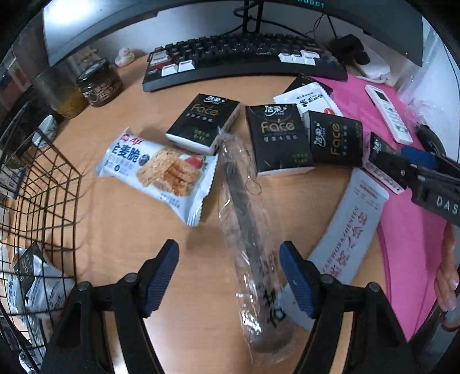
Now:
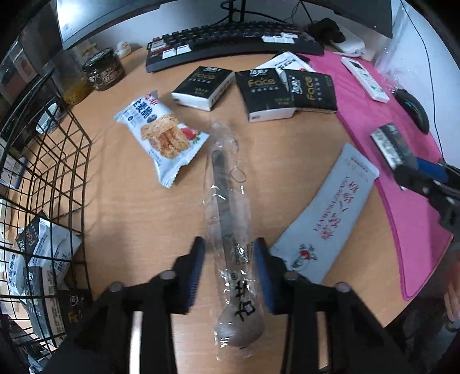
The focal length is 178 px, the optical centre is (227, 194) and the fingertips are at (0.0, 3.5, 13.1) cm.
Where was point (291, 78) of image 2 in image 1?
[315, 125]
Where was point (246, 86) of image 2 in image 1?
[258, 131]
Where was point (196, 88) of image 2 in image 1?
[195, 130]
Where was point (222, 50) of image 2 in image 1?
[232, 69]
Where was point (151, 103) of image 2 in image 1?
[133, 143]
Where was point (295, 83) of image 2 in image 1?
[320, 132]
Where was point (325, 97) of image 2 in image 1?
[352, 151]
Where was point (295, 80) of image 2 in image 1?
[319, 127]
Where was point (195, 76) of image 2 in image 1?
[194, 110]
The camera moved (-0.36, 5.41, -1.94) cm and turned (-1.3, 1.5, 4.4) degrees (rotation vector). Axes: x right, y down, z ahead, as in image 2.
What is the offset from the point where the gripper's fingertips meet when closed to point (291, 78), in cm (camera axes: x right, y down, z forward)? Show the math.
In image 1: (315, 125)
Lens distortion: too large to triangulate
Estimated depth: about 15.4 cm
Right of the camera: about 7.0 cm
Down from the camera: about -12.7 cm
Offset = (right, down, depth) - fingertips = (7.0, -12.7, 15.4) - (0.0, 3.5, 13.1) = (7.0, -16.2, 2.3) cm
Would closing now pinch that exact spot? no
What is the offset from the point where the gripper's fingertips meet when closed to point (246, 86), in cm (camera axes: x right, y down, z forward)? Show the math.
In image 1: (258, 131)
Lens distortion: too large to triangulate
Estimated depth: about 16.2 cm
Right of the camera: about 2.0 cm
Down from the camera: about -11.4 cm
Offset = (right, down, depth) - fingertips = (2.0, -11.4, 16.2) - (0.0, 3.5, 13.1) = (2.0, -14.9, 3.1) cm
Would closing now pinch that exact spot? no
